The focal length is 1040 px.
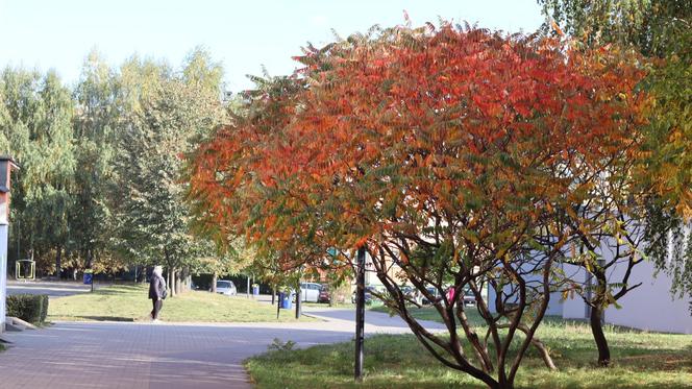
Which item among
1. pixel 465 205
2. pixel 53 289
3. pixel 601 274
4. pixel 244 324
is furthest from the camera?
pixel 53 289

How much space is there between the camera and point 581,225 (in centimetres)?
1097

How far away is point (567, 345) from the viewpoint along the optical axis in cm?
2006

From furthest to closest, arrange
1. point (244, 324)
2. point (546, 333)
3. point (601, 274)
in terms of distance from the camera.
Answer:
point (244, 324)
point (546, 333)
point (601, 274)

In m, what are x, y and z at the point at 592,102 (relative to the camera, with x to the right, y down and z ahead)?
(2.69, -1.00, 11.35)

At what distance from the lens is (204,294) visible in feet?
171

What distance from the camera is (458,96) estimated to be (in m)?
11.0

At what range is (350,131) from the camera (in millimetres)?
10945

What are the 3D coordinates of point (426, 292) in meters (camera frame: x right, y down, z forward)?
(0.93, 1.12, 11.94)

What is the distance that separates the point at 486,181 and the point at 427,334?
10.9 feet

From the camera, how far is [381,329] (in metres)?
32.8

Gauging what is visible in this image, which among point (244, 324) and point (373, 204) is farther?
point (244, 324)

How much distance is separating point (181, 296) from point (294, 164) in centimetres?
3522

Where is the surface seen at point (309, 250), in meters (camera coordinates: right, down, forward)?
(-0.47, 0.71, 13.13)

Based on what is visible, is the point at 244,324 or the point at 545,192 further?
the point at 244,324

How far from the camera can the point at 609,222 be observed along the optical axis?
1255cm

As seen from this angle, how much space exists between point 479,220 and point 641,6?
6.29 meters

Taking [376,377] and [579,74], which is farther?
[376,377]

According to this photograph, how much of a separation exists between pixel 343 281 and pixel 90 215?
48.4 metres

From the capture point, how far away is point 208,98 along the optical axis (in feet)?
161

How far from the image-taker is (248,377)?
16.8 metres

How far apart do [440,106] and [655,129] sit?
7.32ft

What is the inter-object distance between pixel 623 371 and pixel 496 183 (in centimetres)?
674
